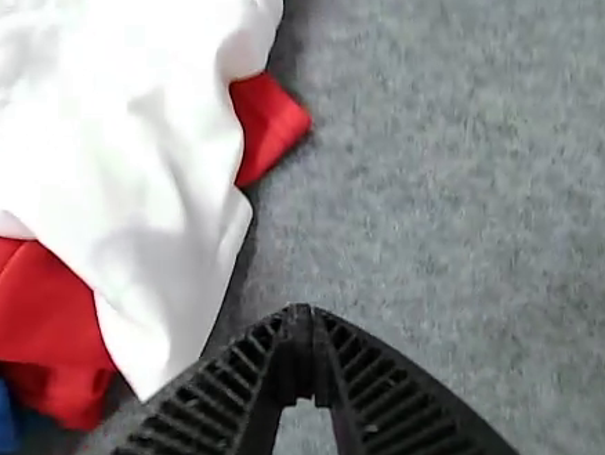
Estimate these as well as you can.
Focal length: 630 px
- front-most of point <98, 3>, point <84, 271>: point <84, 271>
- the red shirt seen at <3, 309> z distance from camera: 22.9 centimetres
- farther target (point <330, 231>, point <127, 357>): point <330, 231>
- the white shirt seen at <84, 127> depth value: 26.2 centimetres
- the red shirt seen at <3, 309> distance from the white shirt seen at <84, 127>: 7.9 centimetres
